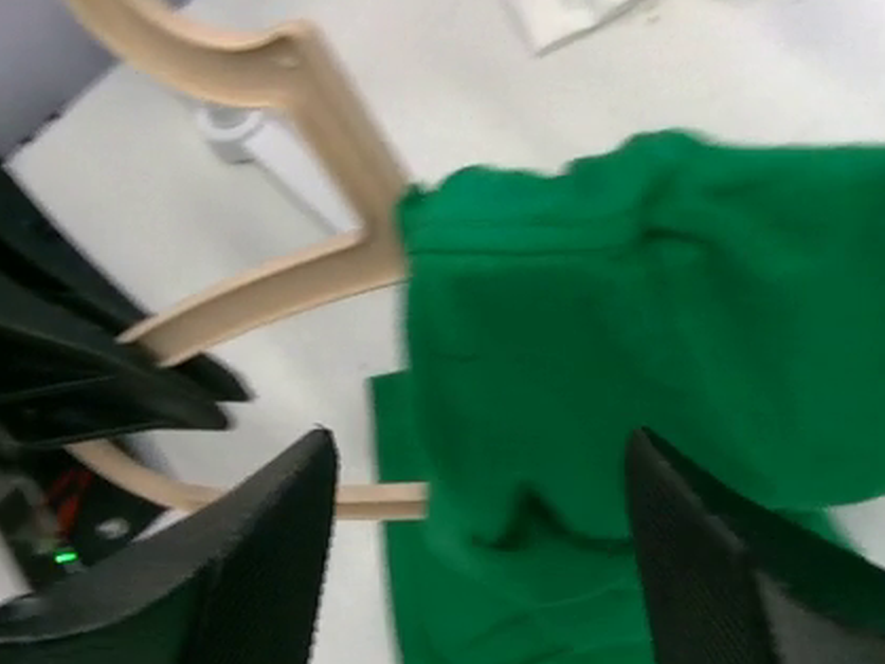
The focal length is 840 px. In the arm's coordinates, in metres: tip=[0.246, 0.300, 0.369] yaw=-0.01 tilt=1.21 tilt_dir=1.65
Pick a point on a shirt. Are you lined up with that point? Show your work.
Shirt: at (748, 335)
Where the gripper would land, going straight down: (541, 473)
Gap right in the image ≈ 0.050 m
Gap up in the image ≈ 0.023 m
Image right, in the arm's axes = (cos(yaw), sin(yaw)) = (cos(-0.01), sin(-0.01)) = (1.000, -0.010)
Image up, in the arm's axes = (-sin(yaw), cos(yaw)) = (0.010, 1.000)
Move = gap right × image right + gap up × image up = 0.050 × (1.000, -0.010) + 0.023 × (0.010, 1.000) = (0.050, 0.022) m
New position = tip + move = (0.246, 0.300) + (0.050, 0.022) = (0.296, 0.322) m
Length of the move = √(0.050² + 0.022²) = 0.055 m
Lined up (within 0.02 m)? 0.055 ≥ 0.02, so no
